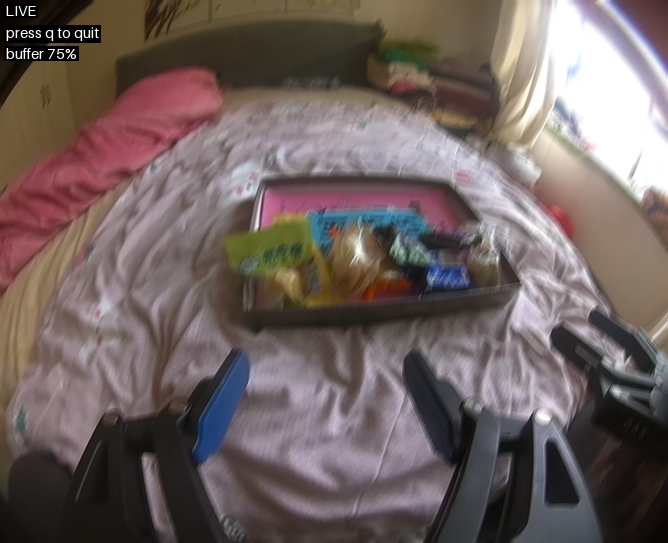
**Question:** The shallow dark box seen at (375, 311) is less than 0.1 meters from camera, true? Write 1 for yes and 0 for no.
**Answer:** 0

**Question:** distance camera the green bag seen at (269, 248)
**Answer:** 0.220 meters

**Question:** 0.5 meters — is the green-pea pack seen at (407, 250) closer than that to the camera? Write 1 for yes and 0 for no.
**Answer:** 1

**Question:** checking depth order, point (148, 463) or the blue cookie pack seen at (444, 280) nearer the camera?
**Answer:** point (148, 463)

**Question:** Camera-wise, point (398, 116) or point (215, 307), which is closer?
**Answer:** point (215, 307)

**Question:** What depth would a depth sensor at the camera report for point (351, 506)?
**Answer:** 0.137 meters

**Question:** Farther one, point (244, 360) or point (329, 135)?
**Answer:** point (329, 135)

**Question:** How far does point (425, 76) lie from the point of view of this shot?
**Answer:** 1.214 meters

